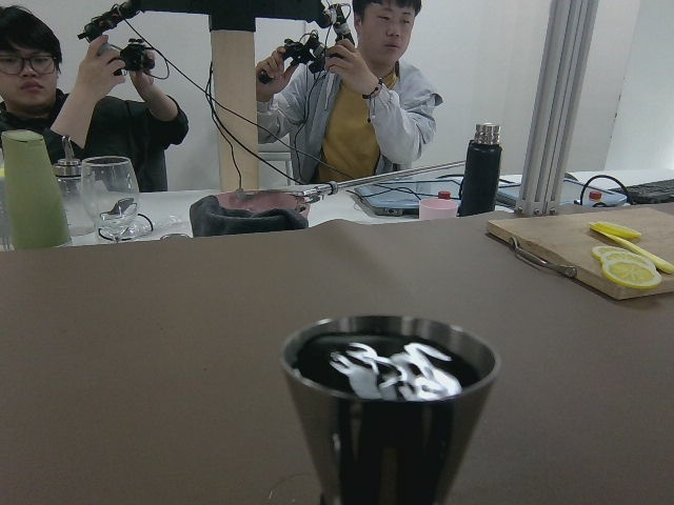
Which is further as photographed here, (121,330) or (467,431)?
(121,330)

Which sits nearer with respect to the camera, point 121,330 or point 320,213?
point 121,330

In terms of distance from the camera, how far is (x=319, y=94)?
61.25 inches

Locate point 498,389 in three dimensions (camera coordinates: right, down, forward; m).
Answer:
(0.123, 0.103, 0.375)

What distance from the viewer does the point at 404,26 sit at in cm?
137.6

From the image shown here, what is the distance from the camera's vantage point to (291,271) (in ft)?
1.87

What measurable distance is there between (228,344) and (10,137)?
43.4 centimetres

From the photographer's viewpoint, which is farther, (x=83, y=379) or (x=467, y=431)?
(x=83, y=379)

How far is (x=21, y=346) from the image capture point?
0.41m

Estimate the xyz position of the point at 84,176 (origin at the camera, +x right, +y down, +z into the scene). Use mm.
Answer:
(-345, -108, 667)

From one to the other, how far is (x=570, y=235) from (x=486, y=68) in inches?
96.32

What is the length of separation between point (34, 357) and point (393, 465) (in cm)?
34.9

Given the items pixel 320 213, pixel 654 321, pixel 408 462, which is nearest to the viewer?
pixel 408 462

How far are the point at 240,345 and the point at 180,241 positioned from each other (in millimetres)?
279

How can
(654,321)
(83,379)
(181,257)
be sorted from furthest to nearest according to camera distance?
(181,257) > (654,321) > (83,379)

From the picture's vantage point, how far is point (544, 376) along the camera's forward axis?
393mm

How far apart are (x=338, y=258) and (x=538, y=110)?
1.297 ft

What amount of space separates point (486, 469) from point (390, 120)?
113.8cm

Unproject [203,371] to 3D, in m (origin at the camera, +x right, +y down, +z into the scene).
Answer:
(-0.105, 0.091, 0.384)

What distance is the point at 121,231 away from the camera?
719mm

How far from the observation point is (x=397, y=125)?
1.34m

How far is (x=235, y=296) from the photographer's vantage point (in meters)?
0.51

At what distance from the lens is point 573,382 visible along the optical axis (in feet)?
1.27
